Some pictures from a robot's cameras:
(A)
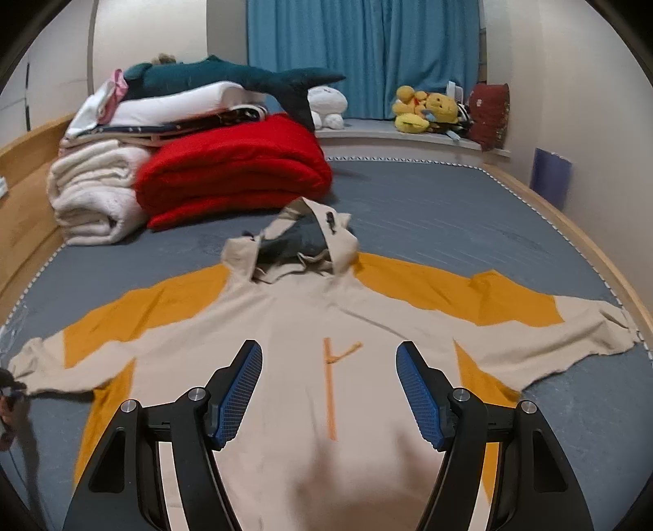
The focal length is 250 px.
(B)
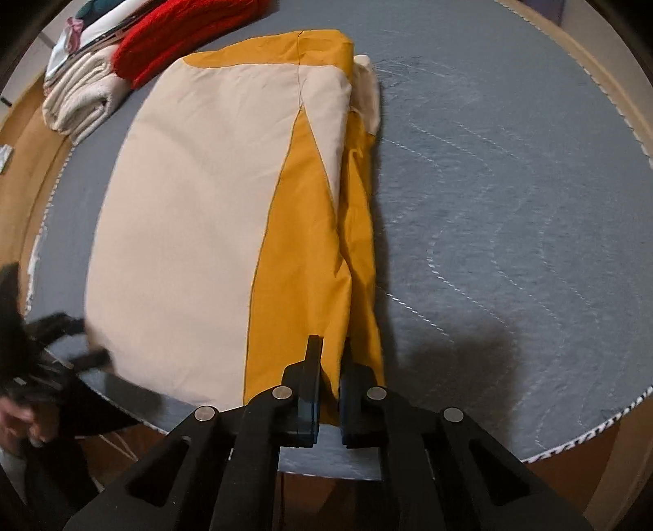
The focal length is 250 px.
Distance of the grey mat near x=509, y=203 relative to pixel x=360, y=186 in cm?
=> 13.3
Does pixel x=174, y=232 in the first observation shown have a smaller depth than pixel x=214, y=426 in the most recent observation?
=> nope
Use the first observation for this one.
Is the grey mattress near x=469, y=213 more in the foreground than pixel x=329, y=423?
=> nope
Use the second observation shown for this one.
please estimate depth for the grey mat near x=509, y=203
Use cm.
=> 16.1
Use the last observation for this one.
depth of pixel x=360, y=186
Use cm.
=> 13.8
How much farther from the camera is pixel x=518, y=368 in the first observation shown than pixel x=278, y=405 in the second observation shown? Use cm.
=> 18.0
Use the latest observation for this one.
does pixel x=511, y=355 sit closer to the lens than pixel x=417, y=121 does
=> yep
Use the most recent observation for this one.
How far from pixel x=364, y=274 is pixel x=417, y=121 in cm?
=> 18.0
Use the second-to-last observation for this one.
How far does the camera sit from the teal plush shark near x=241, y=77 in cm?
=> 56.4
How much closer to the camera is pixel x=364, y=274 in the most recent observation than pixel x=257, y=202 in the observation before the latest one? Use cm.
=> 51.3
